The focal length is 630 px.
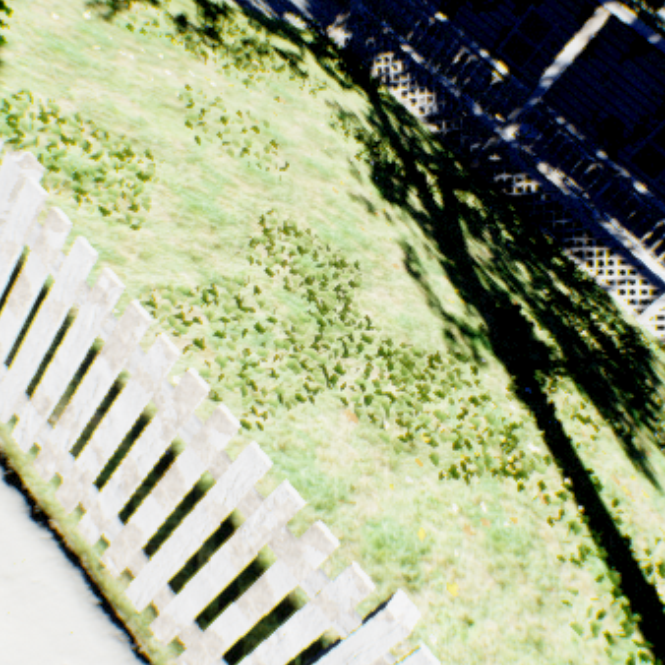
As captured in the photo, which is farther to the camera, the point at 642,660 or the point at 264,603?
the point at 642,660

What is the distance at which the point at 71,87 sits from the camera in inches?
247

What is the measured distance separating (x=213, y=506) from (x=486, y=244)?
901 cm

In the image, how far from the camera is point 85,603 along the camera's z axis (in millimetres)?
2975

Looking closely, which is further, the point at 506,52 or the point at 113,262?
the point at 506,52

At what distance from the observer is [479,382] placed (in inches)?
270

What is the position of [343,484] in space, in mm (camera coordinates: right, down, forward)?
(85, 1076, 4609)

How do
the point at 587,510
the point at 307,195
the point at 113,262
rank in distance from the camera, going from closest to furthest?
the point at 113,262 < the point at 587,510 < the point at 307,195

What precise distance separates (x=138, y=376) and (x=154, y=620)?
1.17 metres

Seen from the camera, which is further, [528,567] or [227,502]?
[528,567]

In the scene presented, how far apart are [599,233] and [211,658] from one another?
1278 cm

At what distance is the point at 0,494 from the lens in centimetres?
308

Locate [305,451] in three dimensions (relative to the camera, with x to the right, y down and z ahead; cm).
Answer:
(-18, 84, 462)

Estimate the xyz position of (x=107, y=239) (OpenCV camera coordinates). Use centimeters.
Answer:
(-176, -75, 497)

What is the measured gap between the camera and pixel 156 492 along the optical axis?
9.28ft

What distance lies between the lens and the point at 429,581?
445 cm

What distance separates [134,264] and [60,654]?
9.50 ft

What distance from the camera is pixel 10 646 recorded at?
2.70m

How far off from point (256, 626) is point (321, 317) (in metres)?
2.96

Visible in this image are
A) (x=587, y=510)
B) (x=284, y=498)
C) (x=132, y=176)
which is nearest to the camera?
(x=284, y=498)

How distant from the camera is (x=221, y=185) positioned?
21.9 ft

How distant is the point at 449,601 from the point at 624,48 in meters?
17.0

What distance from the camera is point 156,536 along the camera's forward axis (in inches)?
138
